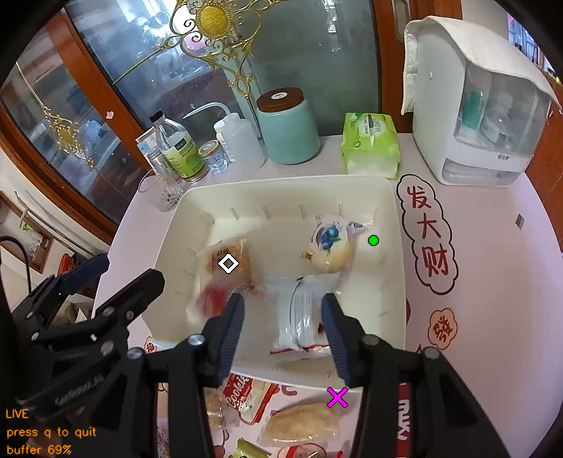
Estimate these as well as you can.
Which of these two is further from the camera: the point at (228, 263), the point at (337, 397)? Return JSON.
{"answer": "point at (228, 263)"}
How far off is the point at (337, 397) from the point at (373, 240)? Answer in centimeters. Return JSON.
{"answer_cm": 22.5}
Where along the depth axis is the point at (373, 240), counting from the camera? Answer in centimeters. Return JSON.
{"answer_cm": 29.8}
